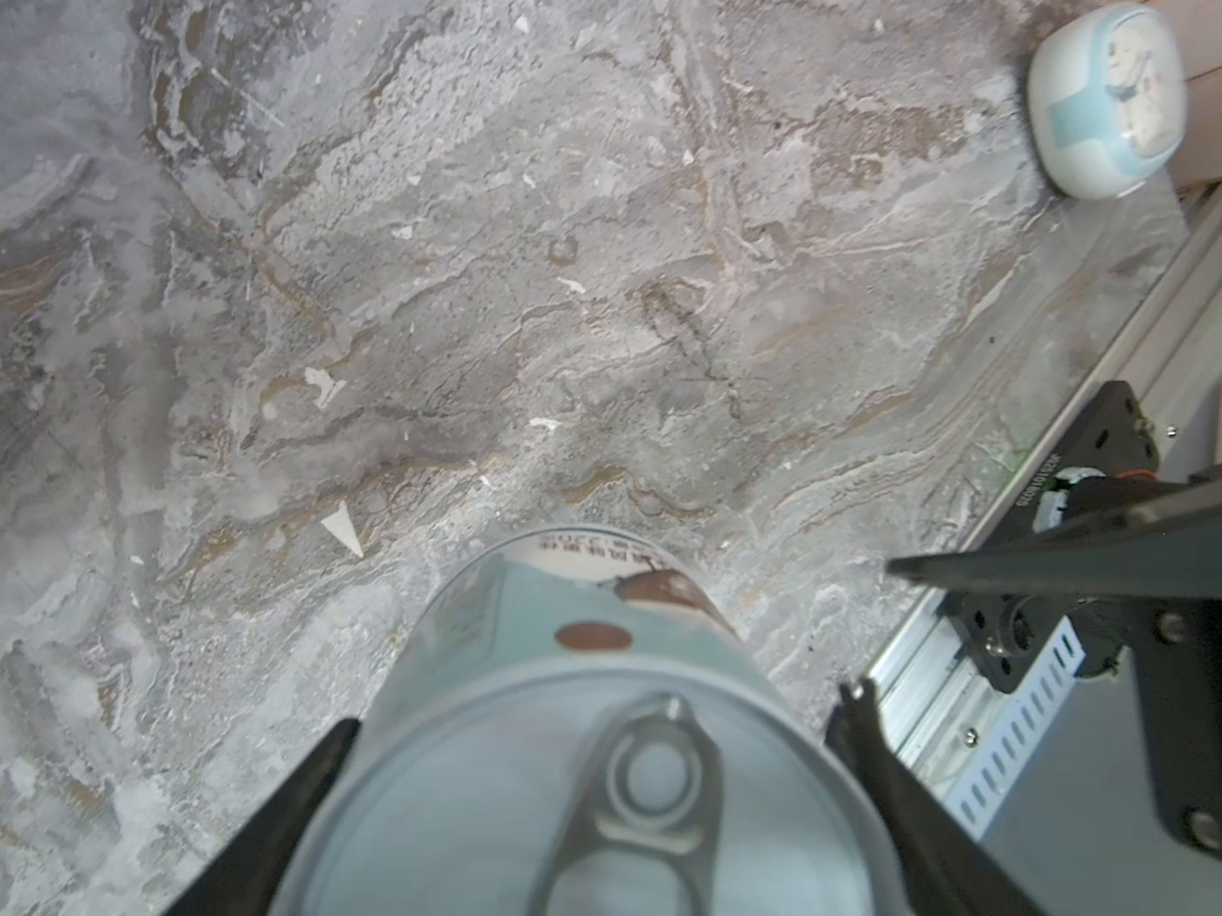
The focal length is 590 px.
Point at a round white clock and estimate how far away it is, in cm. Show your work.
Position in the image: (1107, 72)
Edge pixels: (1031, 121), (1184, 82)
Size in pixels = sqrt((1184 - 1031)**2 + (121 - 82)**2) = 158 px
Physical size ~ 9.3 cm
Depth = focal length * physical size / size in pixels = 590 * 9.3 / 158 = 34.7 cm
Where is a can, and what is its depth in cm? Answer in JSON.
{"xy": [582, 765], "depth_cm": 6.7}
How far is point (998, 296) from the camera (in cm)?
34.4
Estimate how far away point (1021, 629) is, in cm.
33.2
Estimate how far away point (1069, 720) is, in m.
0.366
